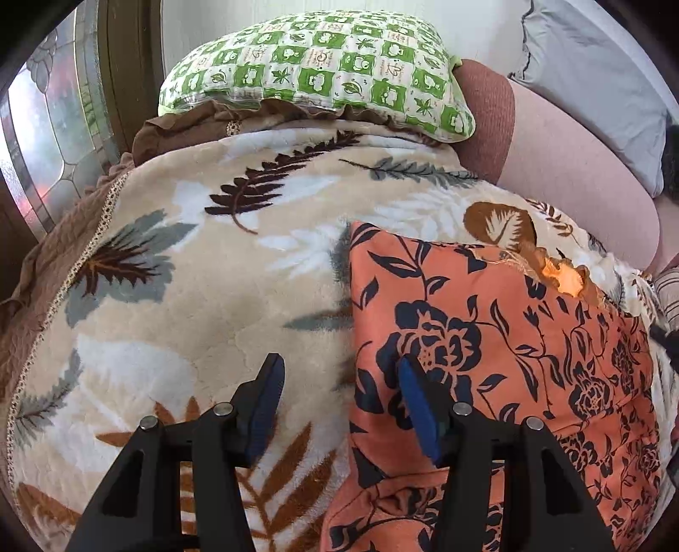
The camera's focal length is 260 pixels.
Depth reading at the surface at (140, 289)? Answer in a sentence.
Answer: Seen from the camera, the surface at (140, 289) lies at a depth of 6.4 inches.
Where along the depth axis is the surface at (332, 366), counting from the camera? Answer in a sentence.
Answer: The image puts the surface at (332, 366) at a depth of 5.9 inches.
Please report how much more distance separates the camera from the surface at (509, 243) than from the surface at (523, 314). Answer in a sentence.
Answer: Measured from the camera, the surface at (509, 243) sits behind the surface at (523, 314) by 3.6 inches.
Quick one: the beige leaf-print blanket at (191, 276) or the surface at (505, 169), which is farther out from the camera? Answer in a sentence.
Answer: Comparing the surface at (505, 169) with the beige leaf-print blanket at (191, 276), the object at greater depth is the surface at (505, 169).
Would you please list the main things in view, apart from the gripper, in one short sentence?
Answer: There is a beige leaf-print blanket, an orange floral cloth, a green-and-white checked pillow, a pink cushioned surface, a grey pillow and a patterned glass panel.
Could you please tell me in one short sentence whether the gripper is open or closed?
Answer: The gripper is open.
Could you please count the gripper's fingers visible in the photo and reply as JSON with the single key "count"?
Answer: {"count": 2}
